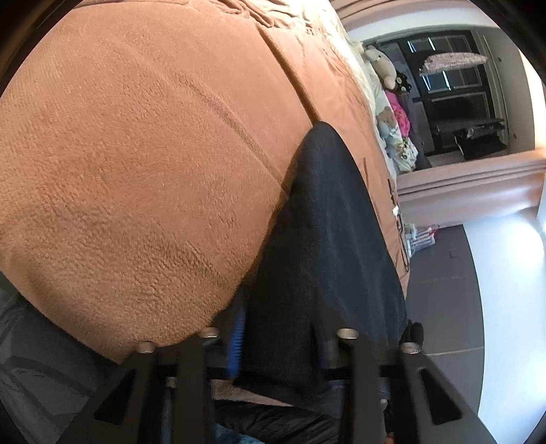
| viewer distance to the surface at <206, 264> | 0.091 meters |
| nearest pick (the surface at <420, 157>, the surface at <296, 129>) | the surface at <296, 129> |
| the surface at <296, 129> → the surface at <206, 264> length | 0.172 meters |
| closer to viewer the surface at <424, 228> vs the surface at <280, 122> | the surface at <280, 122> |
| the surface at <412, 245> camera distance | 1.745 meters |
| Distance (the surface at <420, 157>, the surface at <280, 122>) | 2.027 meters |
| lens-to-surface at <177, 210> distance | 0.084 meters |
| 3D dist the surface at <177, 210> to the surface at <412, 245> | 2.167 meters |
